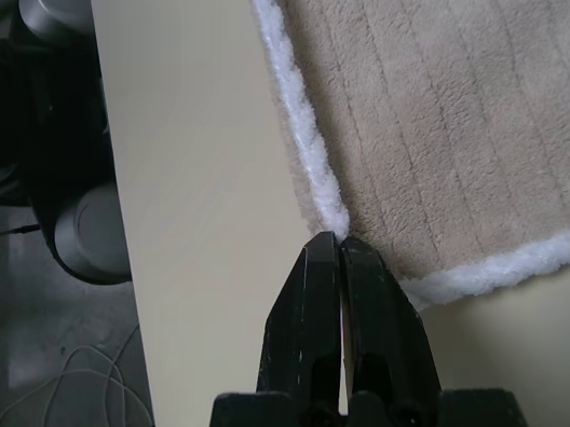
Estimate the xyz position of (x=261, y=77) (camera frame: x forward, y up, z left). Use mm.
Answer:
(187, 61, 10)

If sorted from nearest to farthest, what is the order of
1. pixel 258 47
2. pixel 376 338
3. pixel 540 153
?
1. pixel 376 338
2. pixel 540 153
3. pixel 258 47

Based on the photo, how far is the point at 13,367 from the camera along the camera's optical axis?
1.380 m

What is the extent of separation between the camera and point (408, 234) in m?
0.137

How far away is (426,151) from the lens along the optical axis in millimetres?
137

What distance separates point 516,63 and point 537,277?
7.0 centimetres

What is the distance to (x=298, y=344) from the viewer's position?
0.274ft

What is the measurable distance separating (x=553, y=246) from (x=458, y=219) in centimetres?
2.8

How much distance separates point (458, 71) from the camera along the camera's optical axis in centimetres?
13.4

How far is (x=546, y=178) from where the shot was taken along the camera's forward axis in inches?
4.94

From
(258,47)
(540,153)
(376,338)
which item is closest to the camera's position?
(376,338)

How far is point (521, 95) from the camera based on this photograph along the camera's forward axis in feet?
0.422

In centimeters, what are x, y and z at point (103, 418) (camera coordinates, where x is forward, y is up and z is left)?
(120.1, -58.5, 51.7)

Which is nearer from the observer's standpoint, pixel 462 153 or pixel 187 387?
pixel 462 153

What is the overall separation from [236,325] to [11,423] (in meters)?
1.600

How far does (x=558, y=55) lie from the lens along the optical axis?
0.136m

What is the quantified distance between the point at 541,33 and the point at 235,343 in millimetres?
164

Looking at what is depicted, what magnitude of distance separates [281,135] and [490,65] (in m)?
0.085

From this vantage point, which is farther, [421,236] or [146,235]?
[146,235]

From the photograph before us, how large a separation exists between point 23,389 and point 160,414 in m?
1.474

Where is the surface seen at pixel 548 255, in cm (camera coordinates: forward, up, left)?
(12.7, -1.3, -8.1)

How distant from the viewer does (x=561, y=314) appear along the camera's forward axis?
13.4cm

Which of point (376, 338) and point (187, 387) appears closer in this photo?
point (376, 338)
